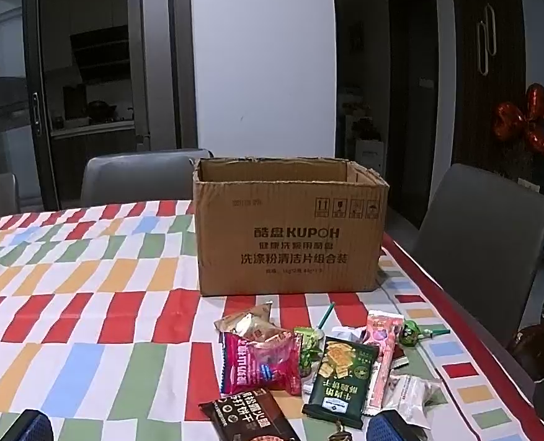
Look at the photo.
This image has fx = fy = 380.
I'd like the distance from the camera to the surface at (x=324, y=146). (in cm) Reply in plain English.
The depth of the surface at (x=324, y=146) is 167.2 centimeters.
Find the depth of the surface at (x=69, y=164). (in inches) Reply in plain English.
In this image, the depth of the surface at (x=69, y=164) is roughly 132.9 inches.
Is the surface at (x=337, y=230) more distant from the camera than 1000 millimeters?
nope
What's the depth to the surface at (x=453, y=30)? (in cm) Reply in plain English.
In this image, the depth of the surface at (x=453, y=30) is roughly 227.5 centimeters.
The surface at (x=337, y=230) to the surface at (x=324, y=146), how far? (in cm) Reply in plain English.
A string stretched from the surface at (x=337, y=230) to the surface at (x=324, y=146) would measure 127.1 centimeters.
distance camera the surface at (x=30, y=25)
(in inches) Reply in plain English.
Looking through the camera, the surface at (x=30, y=25) is about 54.2 inches away.
